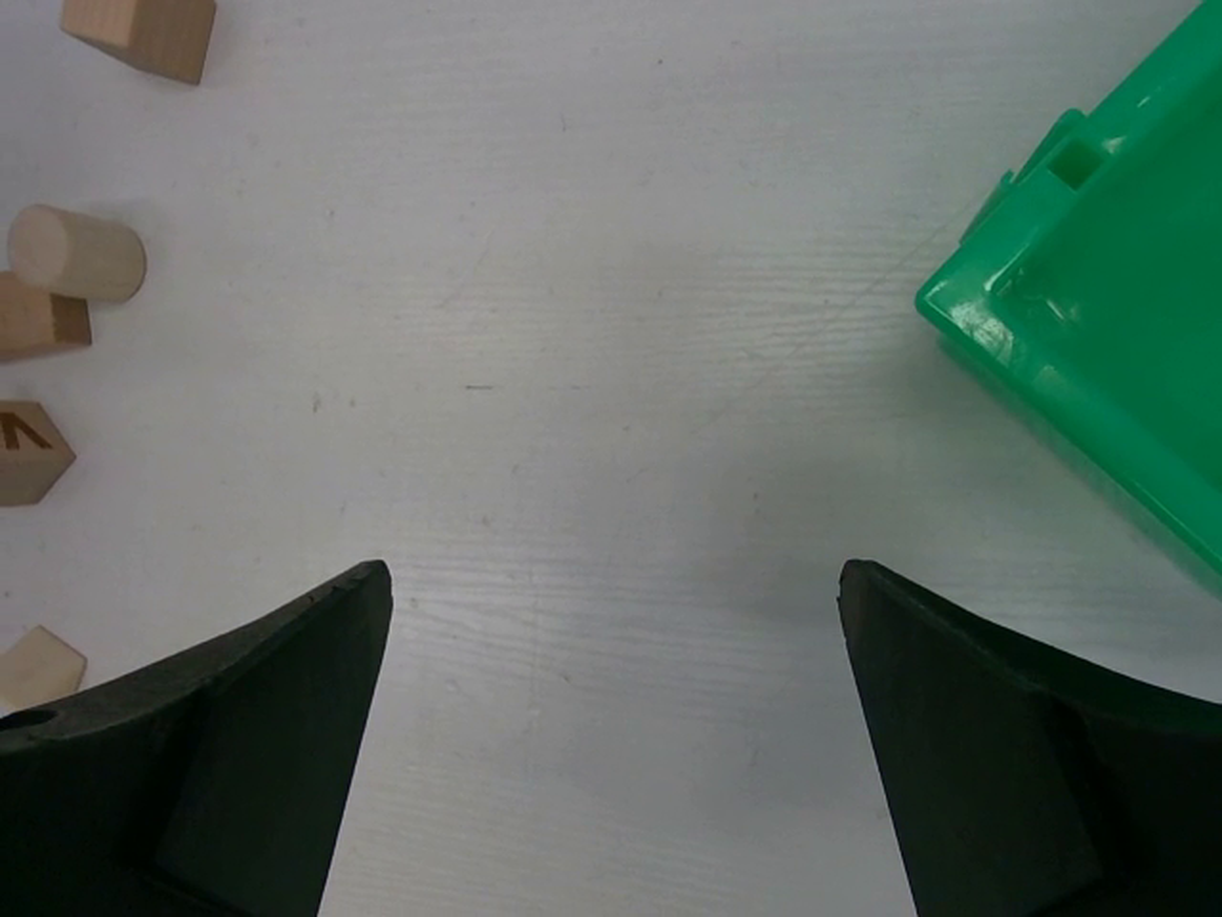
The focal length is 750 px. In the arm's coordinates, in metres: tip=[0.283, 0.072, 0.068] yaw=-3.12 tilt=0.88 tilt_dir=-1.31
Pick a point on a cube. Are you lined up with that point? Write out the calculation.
Cube: at (159, 37)
Spot straight below the gripper: (698, 520)
Error right in the image: about -0.182 m
Error up in the image: about 0.163 m
Image right, in the arm's axes = (cos(yaw), sin(yaw)) = (cos(-3.12), sin(-3.12)) = (-1.000, -0.022)
Image up, in the arm's axes = (-sin(yaw), cos(yaw)) = (0.022, -1.000)
Move = error right * image right + error up * image up = -0.182 * (-1.000, -0.022) + 0.163 * (0.022, -1.000) = (0.186, -0.159) m
New position = tip + move = (0.283, 0.072) + (0.186, -0.159) = (0.469, -0.087) m
Distance to move = sqrt(0.186^2 + (-0.159)^2) = 0.245 m
Lined up (within 0.02 m)? 0.245 >= 0.02, so no
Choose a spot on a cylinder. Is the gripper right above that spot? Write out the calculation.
Cylinder: at (65, 253)
Spot straight below the gripper: (698, 520)
Error right in the image: about -0.216 m
Error up in the image: about 0.091 m
Image right, in the arm's axes = (cos(yaw), sin(yaw)) = (cos(-3.12), sin(-3.12)) = (-1.000, -0.022)
Image up, in the arm's axes = (-sin(yaw), cos(yaw)) = (0.022, -1.000)
Move = error right * image right + error up * image up = -0.216 * (-1.000, -0.022) + 0.091 * (0.022, -1.000) = (0.218, -0.086) m
New position = tip + move = (0.283, 0.072) + (0.218, -0.086) = (0.501, -0.014) m
Distance to move = sqrt(0.218^2 + (-0.086)^2) = 0.234 m
Lined up (within 0.02 m)? 0.234 >= 0.02, so no
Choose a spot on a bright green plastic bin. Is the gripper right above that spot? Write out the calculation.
Bright green plastic bin: at (1079, 291)
Spot straight below the gripper: (698, 520)
Error right in the image: about 0.103 m
Error up in the image: about 0.064 m
Image right, in the arm's axes = (cos(yaw), sin(yaw)) = (cos(-3.12), sin(-3.12)) = (-1.000, -0.022)
Image up, in the arm's axes = (-sin(yaw), cos(yaw)) = (0.022, -1.000)
Move = error right * image right + error up * image up = 0.103 * (-1.000, -0.022) + 0.064 * (0.022, -1.000) = (-0.102, -0.066) m
New position = tip + move = (0.283, 0.072) + (-0.102, -0.066) = (0.181, 0.006) m
Distance to move = sqrt((-0.102)^2 + (-0.066)^2) = 0.121 m
Lined up (within 0.02 m)? 0.121 >= 0.02, so no
